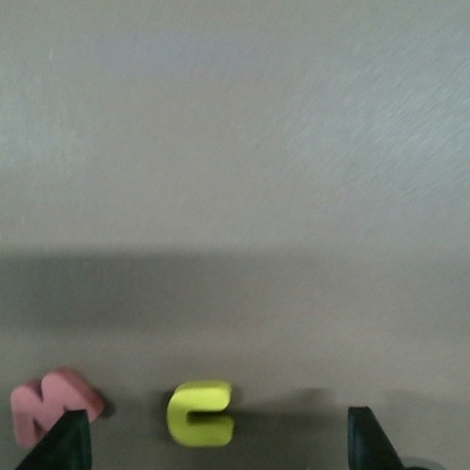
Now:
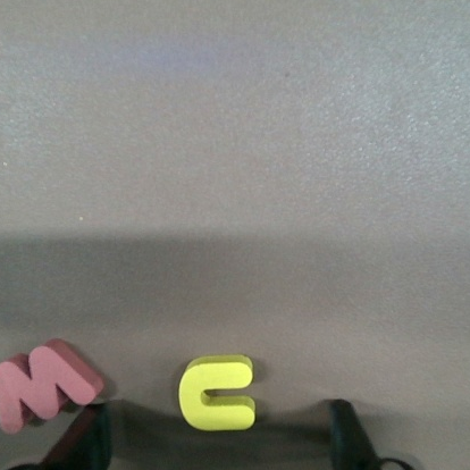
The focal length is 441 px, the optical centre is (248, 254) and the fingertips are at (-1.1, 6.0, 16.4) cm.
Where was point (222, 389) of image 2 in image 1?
[204, 411]
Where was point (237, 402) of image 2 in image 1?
[218, 422]
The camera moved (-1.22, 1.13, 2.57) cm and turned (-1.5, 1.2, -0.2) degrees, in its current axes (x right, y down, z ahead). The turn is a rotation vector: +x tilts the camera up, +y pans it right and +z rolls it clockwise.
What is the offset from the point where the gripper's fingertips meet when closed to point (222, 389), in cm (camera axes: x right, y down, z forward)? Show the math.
Match in image 1: (204, 411)
Lens distortion: small
With the camera's turn undone = (204, 411) rotated by (1.5, -1.2, 0.2) degrees = (195, 398)
Disparity in x = 195 - 222 = -27 px
Pixels from centre = 195 - 248 = -53 px
Depth = (focal length * move right - pixels from centre * move ahead) / disparity = (441 * (-1.22) - (-53) * 2.57) / (-27) = (-538.02 - (-136.21)) / (-27) = -401.81 / (-27) = 14.9 cm
Right of the camera = (x - centre x) * depth / focal length = (222 - 248) * 14.9 / 441 = -0.9 cm
Down from the camera = (y - centre y) * depth / focal length = (389 - 254) * 14.9 / 441 = 4.6 cm
Offset = (right, down, depth) - fingertips = (-0.9, 4.6, 14.9) - (-1.1, 6.0, 16.4) = (0.2, -1.4, -1.5) cm
If I closed now, would that point be between the fingertips? maybe
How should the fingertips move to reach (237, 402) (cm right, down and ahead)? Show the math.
Match in image 1: (218, 422)
Lens distortion: small
With the camera's turn undone = (218, 422) rotated by (1.5, -1.2, 0.2) degrees = (208, 409)
Disparity in x = 208 - 237 = -29 px
Pixels from centre = 208 - 248 = -40 px
Depth = (focal length * move right - pixels from centre * move ahead) / disparity = (441 * (-1.22) - (-40) * 2.57) / (-29) = (-538.02 - (-102.8)) / (-29) = -435.22 / (-29) = 15.0 cm
Right of the camera = (x - centre x) * depth / focal length = (237 - 248) * 15.0 / 441 = -0.4 cm
Down from the camera = (y - centre y) * depth / focal length = (402 - 254) * 15.0 / 441 = 5.0 cm
Offset = (right, down, depth) - fingertips = (-0.4, 5.0, 15.0) - (-1.1, 6.0, 16.4) = (0.7, -1.0, -1.4) cm
If I closed now, would that point be between the fingertips? maybe
